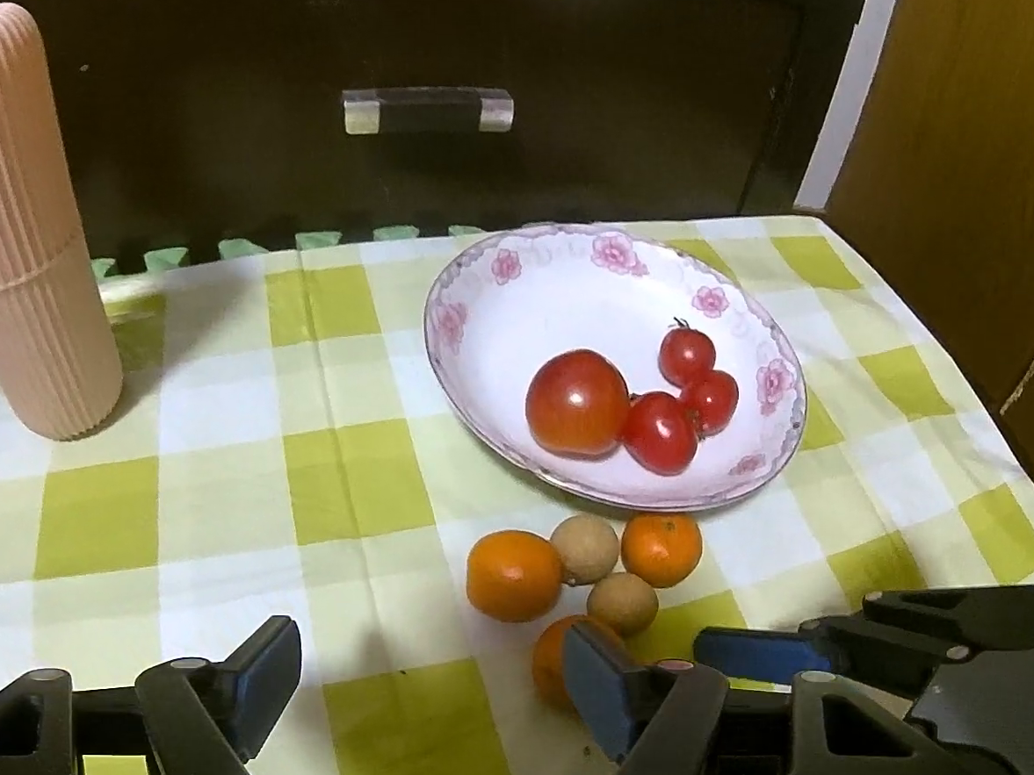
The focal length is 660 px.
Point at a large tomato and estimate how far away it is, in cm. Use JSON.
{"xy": [576, 403], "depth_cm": 24.3}
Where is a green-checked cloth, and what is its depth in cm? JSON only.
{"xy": [227, 504], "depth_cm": 25.1}
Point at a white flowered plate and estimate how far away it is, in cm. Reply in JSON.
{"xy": [553, 302], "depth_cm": 32.2}
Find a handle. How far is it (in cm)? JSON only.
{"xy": [430, 111], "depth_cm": 29.5}
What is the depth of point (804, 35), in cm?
27.9
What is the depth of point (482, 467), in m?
0.272
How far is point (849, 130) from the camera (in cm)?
72.4
